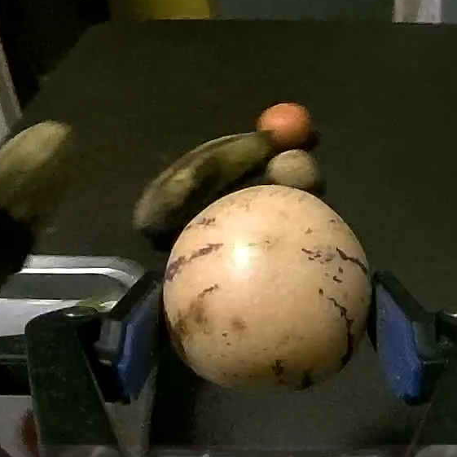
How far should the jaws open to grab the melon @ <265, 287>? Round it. 2 inches
